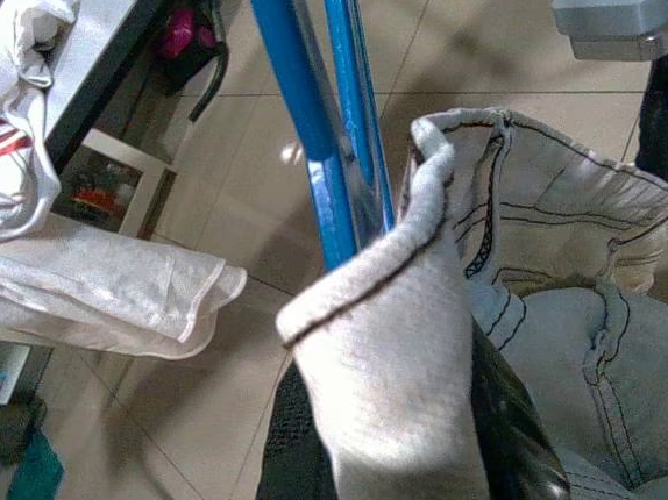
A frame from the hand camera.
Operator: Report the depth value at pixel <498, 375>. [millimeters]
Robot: 71
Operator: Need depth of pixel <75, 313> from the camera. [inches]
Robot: 19.3
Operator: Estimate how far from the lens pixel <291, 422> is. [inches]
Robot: 2.7
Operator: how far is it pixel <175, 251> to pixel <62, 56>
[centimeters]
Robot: 22.6
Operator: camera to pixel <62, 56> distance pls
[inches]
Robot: 18.5
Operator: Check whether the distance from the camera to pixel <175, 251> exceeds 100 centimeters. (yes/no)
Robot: No
